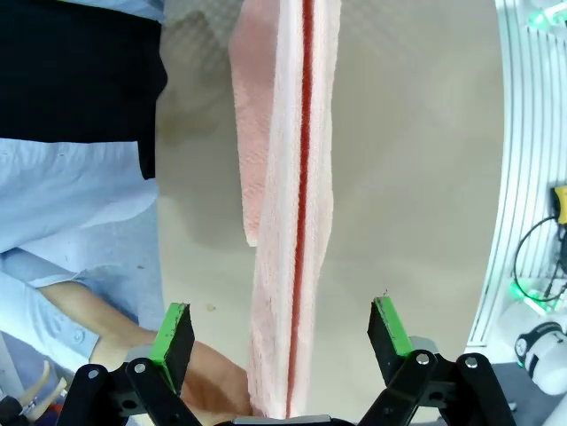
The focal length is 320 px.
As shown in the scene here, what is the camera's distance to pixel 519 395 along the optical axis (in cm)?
146.2

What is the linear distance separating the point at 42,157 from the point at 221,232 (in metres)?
0.313

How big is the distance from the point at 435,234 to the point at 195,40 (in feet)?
1.697

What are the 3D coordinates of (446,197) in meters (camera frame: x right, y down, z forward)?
(0.260, -0.033, 0.467)

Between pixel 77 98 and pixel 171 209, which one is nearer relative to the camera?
pixel 77 98

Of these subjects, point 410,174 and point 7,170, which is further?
point 410,174

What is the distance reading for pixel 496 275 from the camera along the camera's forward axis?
0.616 metres

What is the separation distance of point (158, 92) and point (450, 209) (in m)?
0.528

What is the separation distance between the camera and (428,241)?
486mm

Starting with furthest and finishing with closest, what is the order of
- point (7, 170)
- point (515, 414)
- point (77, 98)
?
point (515, 414) → point (77, 98) → point (7, 170)

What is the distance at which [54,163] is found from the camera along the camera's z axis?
1.100ft

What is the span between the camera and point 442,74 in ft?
1.400

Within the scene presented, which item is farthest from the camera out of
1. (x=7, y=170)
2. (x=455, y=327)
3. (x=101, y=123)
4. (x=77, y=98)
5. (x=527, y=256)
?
(x=527, y=256)

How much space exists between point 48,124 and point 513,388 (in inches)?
95.56

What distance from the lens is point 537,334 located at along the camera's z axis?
0.487 meters

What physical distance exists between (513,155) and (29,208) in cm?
85.1

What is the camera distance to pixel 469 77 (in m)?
0.419

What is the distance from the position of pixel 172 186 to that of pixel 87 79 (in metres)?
0.241

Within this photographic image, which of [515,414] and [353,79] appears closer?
[353,79]

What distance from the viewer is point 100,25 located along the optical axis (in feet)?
1.133

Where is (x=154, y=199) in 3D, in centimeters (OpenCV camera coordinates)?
(-21.1, -3.1, 49.9)

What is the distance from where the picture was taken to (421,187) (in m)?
0.471

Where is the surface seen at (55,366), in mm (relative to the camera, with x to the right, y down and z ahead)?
(-1919, 1246, 2014)
